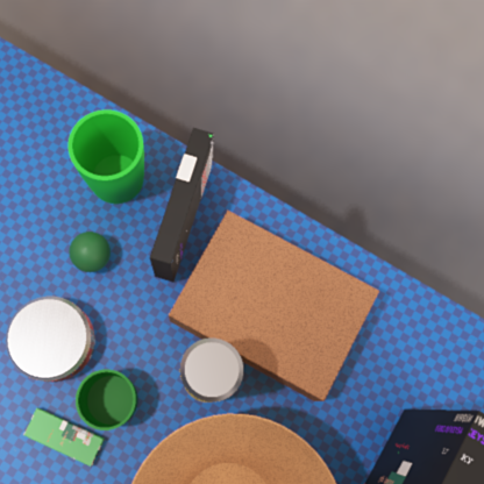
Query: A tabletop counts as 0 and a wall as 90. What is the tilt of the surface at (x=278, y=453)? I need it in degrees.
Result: 63
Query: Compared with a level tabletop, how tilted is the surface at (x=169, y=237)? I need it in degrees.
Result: 0
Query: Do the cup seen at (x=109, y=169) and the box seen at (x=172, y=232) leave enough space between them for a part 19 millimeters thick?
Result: yes
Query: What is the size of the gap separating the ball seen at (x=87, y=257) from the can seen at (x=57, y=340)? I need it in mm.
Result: 34
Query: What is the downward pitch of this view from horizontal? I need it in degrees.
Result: 75
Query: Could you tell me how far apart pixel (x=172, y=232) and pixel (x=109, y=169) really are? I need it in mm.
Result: 149
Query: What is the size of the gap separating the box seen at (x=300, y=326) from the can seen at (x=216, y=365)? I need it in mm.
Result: 4
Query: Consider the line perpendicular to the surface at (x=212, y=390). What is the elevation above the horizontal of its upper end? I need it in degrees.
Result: 89
